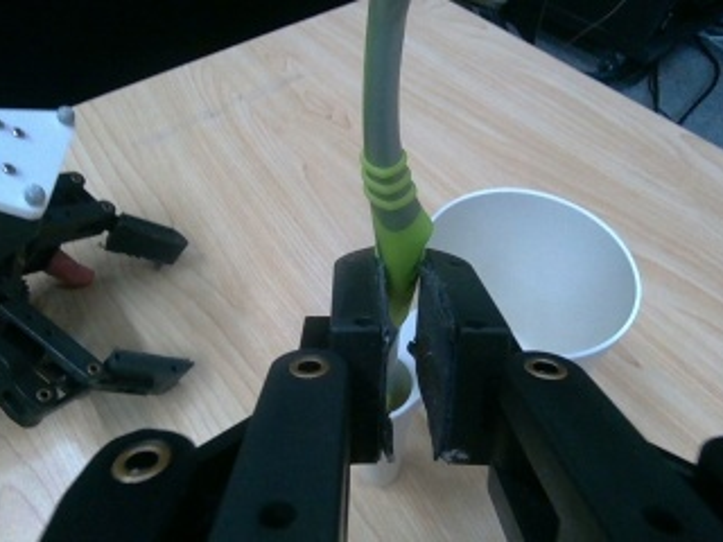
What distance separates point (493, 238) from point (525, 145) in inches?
7.03

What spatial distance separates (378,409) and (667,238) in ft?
0.960

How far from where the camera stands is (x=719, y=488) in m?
0.054

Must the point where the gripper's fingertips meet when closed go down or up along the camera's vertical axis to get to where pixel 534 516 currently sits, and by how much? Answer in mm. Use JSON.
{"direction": "down", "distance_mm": 27}

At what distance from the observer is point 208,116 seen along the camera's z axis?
1.262 feet

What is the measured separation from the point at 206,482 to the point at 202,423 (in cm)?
19.2

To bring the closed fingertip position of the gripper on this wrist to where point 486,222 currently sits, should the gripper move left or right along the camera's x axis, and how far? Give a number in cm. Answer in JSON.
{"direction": "right", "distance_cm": 4.5}

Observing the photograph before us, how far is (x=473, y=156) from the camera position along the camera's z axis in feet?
1.153

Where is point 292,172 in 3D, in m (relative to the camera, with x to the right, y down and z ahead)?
(-0.049, -0.069, 0.345)

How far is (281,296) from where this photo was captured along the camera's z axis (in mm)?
283

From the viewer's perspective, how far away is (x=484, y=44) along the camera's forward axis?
1.441 ft

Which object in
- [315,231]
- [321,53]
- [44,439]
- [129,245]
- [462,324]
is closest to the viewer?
[462,324]

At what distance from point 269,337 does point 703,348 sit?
0.229 meters

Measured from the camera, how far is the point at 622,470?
53 millimetres

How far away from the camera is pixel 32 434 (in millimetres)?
235

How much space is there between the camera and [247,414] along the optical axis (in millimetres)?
242

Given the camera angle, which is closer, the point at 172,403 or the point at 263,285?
the point at 172,403

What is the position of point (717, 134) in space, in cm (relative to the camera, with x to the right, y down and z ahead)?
(91.2, -35.1, 127.2)

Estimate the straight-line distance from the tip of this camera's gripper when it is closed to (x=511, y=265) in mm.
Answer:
120

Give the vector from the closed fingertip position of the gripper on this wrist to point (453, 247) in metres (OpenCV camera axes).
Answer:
(0.032, -0.016, 0.092)

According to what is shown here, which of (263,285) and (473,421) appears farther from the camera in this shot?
(263,285)

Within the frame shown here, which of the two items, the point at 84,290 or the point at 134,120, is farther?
the point at 134,120

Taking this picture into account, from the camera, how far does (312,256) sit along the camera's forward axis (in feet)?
0.987

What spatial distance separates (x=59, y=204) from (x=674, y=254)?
345mm

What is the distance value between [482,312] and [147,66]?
894 millimetres

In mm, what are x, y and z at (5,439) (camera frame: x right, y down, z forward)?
(-174, 82, 234)

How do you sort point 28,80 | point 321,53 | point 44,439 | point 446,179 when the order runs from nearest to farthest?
1. point 44,439
2. point 446,179
3. point 321,53
4. point 28,80
